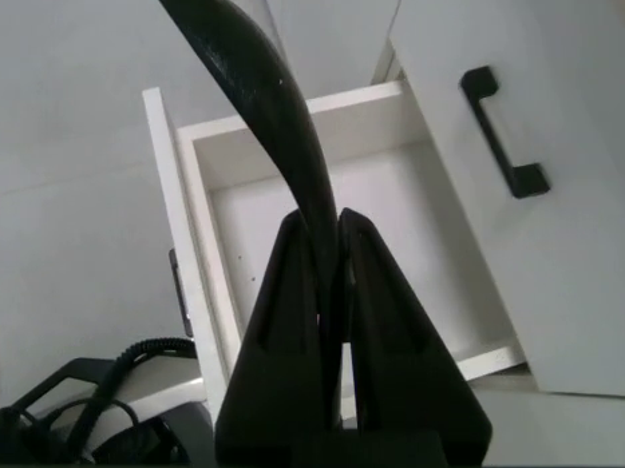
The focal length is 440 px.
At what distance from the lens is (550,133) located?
286 mm

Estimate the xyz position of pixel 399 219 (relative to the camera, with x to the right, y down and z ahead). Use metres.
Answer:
(0.108, -0.017, 0.547)

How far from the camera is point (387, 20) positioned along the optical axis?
18.49 inches

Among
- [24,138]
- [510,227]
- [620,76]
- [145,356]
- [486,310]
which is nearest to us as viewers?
[620,76]

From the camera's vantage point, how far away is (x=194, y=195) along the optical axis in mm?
405

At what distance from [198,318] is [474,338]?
0.322m

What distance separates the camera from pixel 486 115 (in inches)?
12.98

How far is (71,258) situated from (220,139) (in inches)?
22.32

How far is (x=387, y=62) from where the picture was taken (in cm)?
49.5

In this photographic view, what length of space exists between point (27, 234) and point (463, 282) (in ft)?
2.751

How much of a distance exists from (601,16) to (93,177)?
0.899m

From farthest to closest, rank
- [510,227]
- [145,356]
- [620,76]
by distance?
[145,356] > [510,227] > [620,76]

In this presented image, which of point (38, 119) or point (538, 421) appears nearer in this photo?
point (538, 421)

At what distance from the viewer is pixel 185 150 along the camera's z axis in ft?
1.411

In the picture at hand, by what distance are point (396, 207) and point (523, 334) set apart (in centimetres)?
22.1

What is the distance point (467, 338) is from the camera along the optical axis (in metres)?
0.503

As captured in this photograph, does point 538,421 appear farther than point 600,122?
Yes

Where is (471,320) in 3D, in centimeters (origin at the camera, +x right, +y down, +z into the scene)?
(18.3, 10.0, 50.9)

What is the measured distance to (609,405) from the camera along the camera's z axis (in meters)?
0.303

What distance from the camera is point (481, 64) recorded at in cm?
33.5

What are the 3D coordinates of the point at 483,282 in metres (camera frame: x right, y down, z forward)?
(0.201, 0.058, 0.521)

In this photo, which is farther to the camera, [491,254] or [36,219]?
[36,219]

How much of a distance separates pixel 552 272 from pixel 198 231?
11.20 inches
